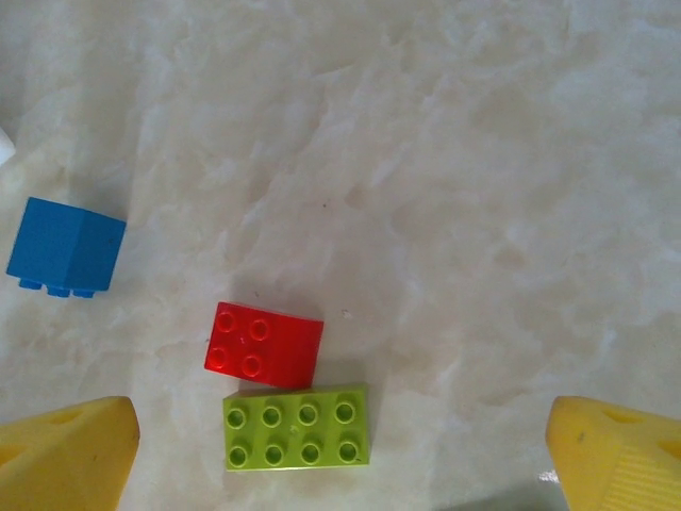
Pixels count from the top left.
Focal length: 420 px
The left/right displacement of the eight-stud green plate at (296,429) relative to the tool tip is 0.8in left.
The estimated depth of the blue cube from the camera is 7.6in.
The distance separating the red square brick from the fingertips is 3.9in.
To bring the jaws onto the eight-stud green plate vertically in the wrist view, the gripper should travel 2.8in down.
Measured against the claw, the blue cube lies left.
